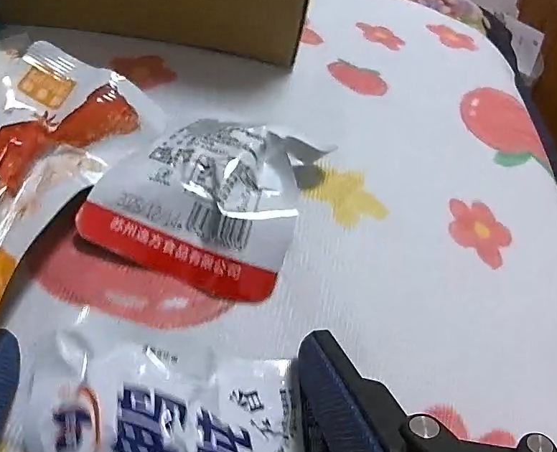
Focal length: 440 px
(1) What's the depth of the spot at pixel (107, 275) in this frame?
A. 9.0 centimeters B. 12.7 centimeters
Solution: B
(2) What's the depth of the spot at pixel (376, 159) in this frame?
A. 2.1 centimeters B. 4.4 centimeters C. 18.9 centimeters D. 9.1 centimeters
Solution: C
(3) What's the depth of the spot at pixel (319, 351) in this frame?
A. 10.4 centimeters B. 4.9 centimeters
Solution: A
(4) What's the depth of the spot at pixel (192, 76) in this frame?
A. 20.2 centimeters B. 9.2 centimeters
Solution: A
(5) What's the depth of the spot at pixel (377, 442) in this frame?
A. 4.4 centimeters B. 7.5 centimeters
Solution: B
